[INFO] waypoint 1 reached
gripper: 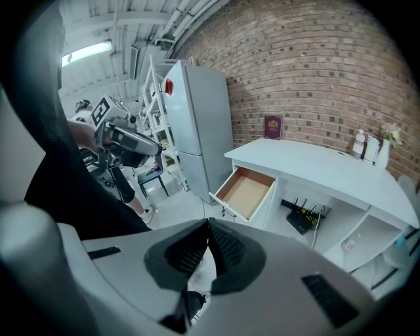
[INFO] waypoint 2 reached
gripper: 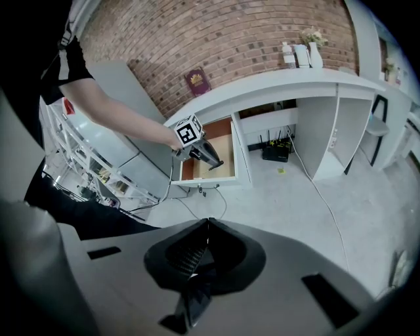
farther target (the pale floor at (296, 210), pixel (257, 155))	pixel (257, 155)
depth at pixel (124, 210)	939 mm
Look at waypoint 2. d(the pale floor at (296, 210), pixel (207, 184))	699 mm
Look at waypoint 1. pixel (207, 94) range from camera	800 mm
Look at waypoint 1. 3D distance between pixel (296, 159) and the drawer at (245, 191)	388 mm
